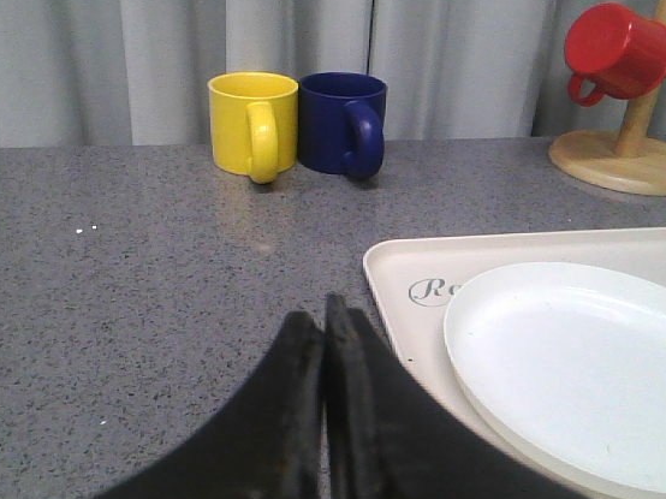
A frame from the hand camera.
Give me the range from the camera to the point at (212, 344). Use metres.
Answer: 0.37 metres
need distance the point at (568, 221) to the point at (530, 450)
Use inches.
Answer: 11 inches
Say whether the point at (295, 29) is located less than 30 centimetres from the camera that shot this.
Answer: no
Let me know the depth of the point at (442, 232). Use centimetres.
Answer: 50 centimetres
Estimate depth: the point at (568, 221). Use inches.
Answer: 20 inches
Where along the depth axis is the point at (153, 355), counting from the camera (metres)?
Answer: 0.36 metres
